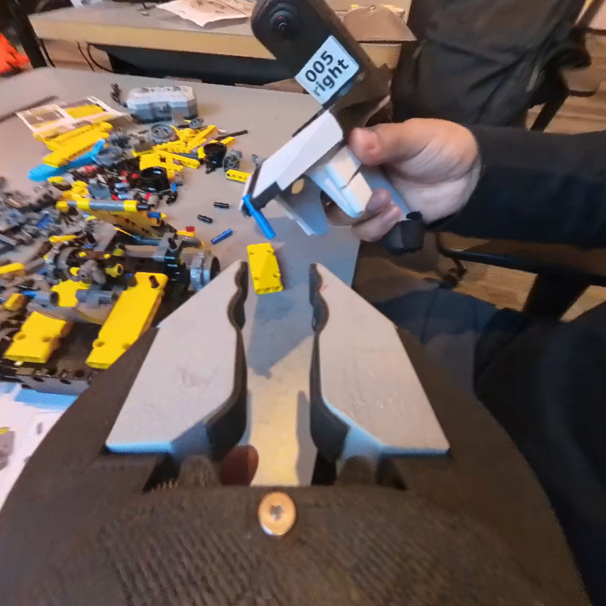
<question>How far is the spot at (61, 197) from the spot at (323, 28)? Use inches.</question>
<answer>12.1 inches</answer>
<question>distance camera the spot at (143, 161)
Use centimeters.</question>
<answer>37.9 centimeters</answer>
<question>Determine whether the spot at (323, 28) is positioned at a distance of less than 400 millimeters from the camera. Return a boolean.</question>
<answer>True</answer>
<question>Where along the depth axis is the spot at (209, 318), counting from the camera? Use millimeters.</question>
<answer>96 millimeters</answer>
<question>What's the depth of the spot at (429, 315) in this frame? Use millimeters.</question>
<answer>362 millimeters</answer>
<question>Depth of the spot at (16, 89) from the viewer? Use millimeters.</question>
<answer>549 millimeters</answer>
